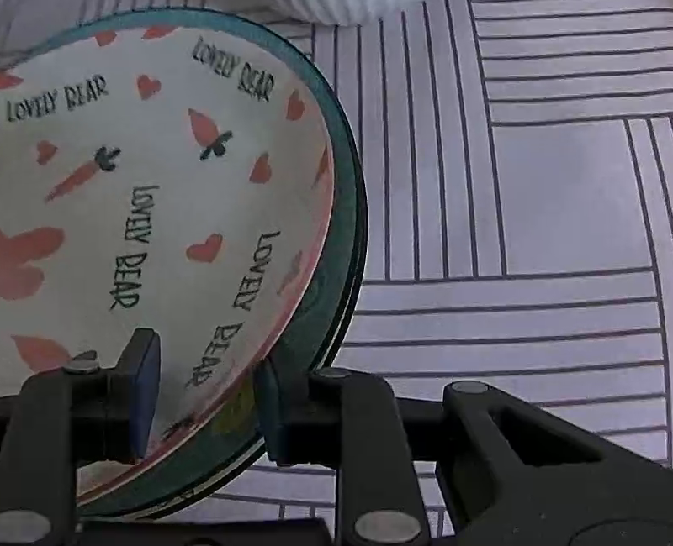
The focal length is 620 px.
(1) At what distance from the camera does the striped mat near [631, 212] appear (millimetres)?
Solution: 218 mm
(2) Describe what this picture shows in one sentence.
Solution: A black two-fingered gripper is at the rim of a white plate decorated with red hearts, carrots and the words "LOVELY BEAR", which sits on top of a dark green plate on a white cloth with dark lines.
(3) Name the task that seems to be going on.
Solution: Picking up or placing a stacked plate
